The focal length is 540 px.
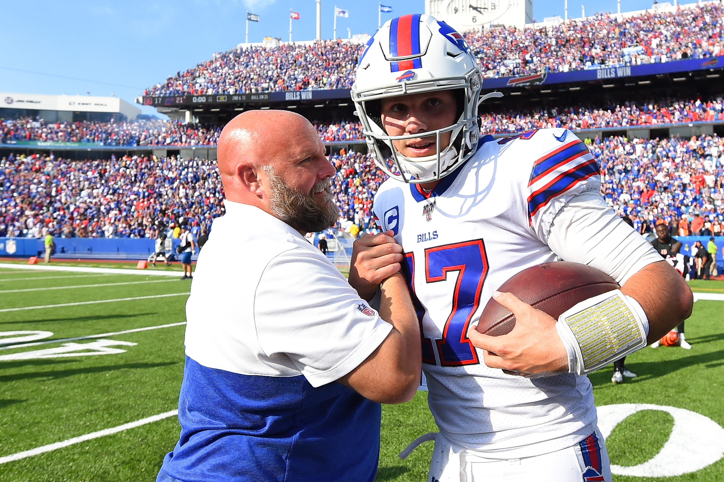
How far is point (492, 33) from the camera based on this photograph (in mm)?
32938

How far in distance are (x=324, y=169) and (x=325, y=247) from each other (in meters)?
16.0

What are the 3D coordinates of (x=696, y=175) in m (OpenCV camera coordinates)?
(12.64, -2.48, 20.44)

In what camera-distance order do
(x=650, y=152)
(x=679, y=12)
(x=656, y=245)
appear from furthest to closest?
(x=679, y=12)
(x=650, y=152)
(x=656, y=245)

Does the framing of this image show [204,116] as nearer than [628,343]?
No

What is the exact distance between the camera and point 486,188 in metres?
1.63

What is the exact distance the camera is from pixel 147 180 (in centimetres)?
3061

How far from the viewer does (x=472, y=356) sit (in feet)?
5.20

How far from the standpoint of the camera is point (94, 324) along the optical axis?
834 centimetres

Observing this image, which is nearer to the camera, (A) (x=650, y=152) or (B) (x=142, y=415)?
(B) (x=142, y=415)

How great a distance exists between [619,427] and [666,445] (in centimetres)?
37

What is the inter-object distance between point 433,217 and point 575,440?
0.76m

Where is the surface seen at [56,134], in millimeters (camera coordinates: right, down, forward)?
(-20548, -7183, 36344)

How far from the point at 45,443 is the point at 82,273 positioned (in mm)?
14653

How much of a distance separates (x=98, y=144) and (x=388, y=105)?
3801 cm

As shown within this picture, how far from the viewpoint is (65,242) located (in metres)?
24.7

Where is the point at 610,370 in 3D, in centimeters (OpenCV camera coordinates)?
(263, 137, 573)

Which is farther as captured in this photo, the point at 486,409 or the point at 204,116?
the point at 204,116

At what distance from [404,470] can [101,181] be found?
31995 millimetres

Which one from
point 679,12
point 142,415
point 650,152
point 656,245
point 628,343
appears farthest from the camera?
point 679,12

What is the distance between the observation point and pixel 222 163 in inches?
74.4

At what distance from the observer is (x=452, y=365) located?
1622 mm

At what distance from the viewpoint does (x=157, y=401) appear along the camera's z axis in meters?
4.78
